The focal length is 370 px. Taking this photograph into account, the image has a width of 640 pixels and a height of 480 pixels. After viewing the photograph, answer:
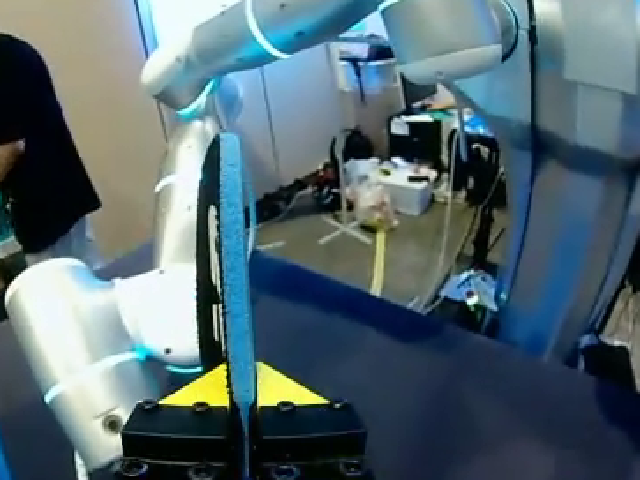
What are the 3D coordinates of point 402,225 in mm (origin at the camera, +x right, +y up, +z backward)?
(541, 92, -2384)

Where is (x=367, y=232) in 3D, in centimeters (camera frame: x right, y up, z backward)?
(30.2, 4.8, -234.2)

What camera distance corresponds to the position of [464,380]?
18.73 inches

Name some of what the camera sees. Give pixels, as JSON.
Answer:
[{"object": "insole", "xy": [226, 269]}]

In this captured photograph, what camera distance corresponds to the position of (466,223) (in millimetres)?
2315

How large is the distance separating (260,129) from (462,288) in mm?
1793

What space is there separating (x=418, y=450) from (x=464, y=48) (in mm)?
440

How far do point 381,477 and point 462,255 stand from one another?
1.853 m

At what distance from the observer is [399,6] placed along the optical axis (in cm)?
30.5

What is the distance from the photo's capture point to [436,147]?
8.267 feet

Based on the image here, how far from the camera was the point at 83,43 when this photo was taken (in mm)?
1376

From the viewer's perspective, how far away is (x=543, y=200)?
0.681 metres

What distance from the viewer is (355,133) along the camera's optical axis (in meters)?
2.790

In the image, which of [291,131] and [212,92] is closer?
[212,92]

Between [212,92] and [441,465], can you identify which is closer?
[441,465]

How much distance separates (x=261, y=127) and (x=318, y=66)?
715mm

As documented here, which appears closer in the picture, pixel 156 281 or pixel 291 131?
pixel 156 281

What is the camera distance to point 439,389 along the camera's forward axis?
1.540 feet
